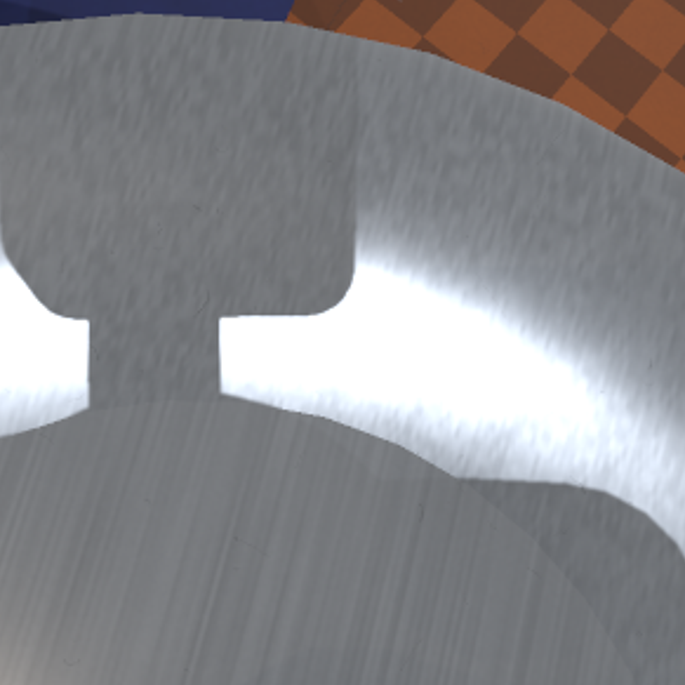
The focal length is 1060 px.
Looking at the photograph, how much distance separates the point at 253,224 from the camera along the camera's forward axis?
0.12 metres

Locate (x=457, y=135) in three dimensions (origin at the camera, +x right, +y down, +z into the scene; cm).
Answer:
(1.3, -2.4, 12.3)

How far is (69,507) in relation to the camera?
0.387ft

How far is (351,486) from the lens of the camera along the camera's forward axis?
12.3 centimetres

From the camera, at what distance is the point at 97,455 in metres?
0.12

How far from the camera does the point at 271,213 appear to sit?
0.12 meters

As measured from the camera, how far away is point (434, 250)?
4.86 inches

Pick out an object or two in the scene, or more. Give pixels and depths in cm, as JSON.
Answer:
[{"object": "plate", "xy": [300, 460], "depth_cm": 12.3}]

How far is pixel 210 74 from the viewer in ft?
0.39

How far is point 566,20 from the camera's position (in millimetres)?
149
